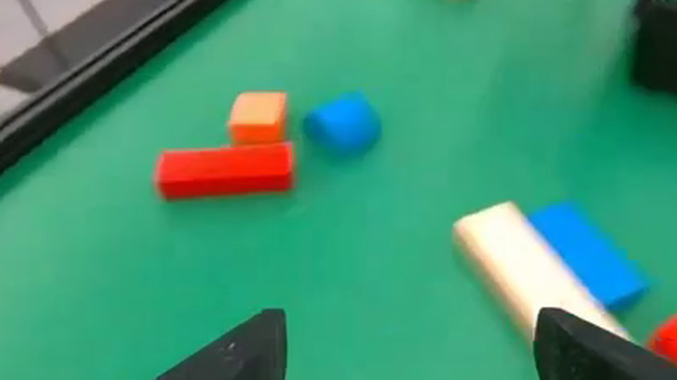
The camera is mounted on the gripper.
<question>In a straight line, how far is the red block at x=226, y=170 from the fingertips (mm)? Say it as you would aloud.</question>
<answer>Two hundred twenty-one millimetres.</answer>
<question>From fingertips to the blue block at x=606, y=273, what's the distance (mm)? Say it as you would aloud.</question>
<answer>One hundred seventy-six millimetres.</answer>
